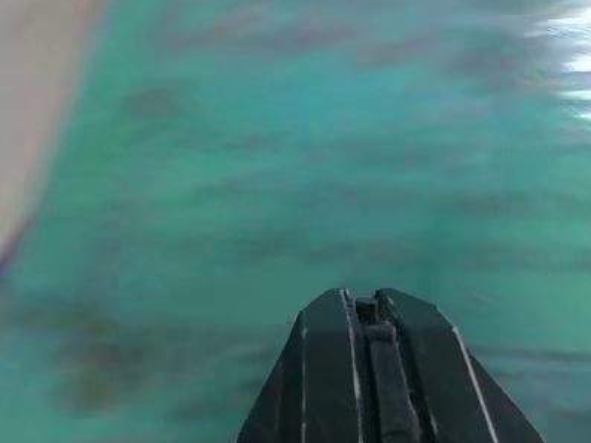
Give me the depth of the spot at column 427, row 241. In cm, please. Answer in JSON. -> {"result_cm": 11.7}
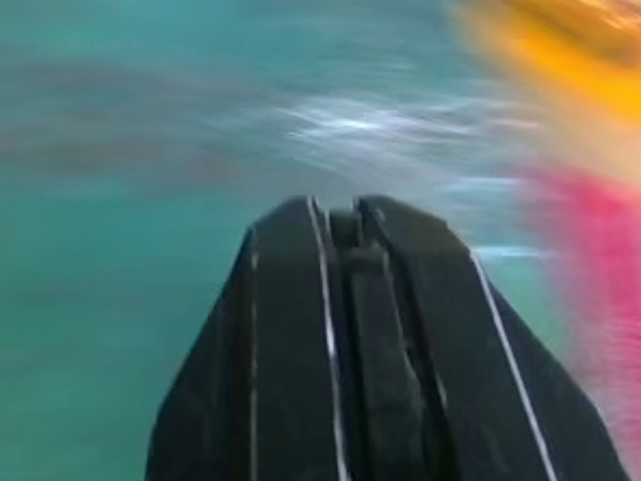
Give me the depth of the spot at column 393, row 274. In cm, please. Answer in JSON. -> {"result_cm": 7.7}
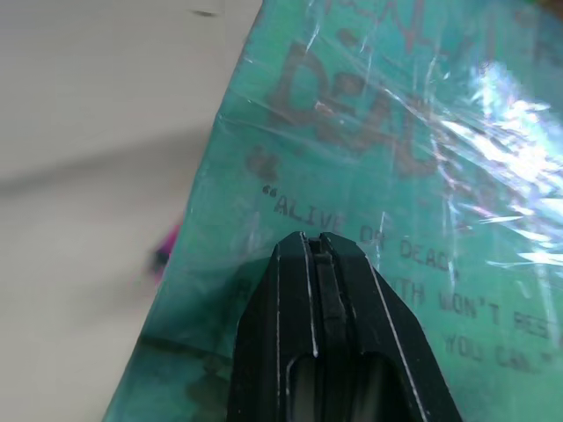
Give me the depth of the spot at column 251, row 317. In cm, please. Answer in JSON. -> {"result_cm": 6.5}
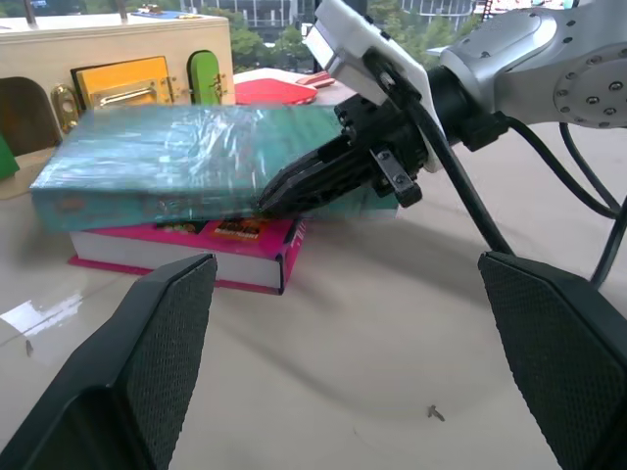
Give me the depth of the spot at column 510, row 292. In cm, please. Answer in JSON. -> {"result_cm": 8.7}
